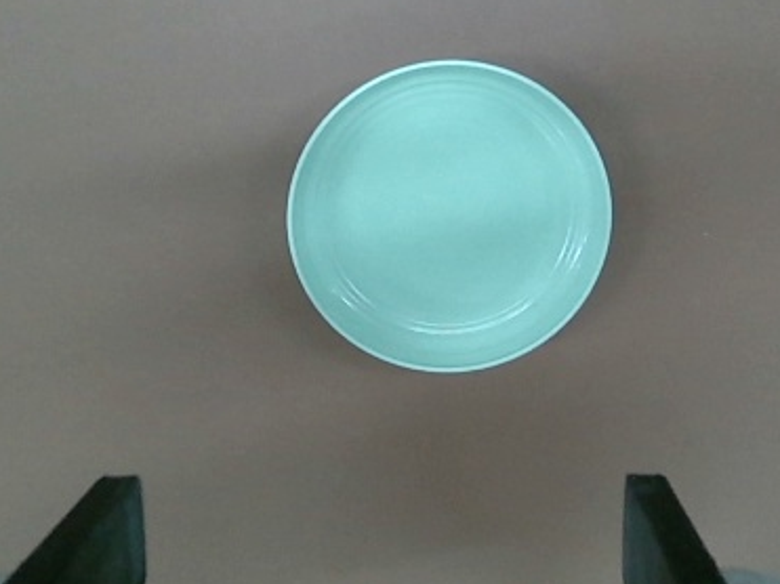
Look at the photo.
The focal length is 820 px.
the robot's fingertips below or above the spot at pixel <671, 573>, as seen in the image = above
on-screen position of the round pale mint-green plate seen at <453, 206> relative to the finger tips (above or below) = above
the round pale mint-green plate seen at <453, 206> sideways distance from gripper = 0.019 metres right
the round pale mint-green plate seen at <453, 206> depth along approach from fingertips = 0.356 metres
